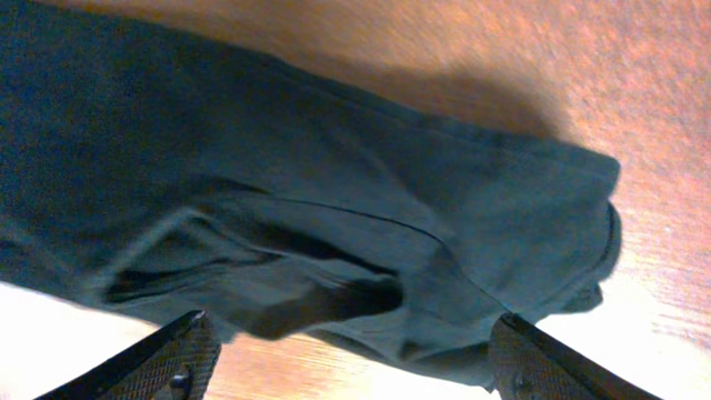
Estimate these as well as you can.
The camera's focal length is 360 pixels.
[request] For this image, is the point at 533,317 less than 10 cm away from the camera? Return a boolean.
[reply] False
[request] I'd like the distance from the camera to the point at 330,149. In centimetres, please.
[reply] About 16.5 cm.
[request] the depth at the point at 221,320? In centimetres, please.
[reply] About 18.9 cm.
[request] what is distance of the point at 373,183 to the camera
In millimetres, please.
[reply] About 167 mm.
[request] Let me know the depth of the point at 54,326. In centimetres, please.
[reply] About 19.9 cm.
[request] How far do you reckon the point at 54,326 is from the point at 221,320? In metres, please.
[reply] About 0.098 m.
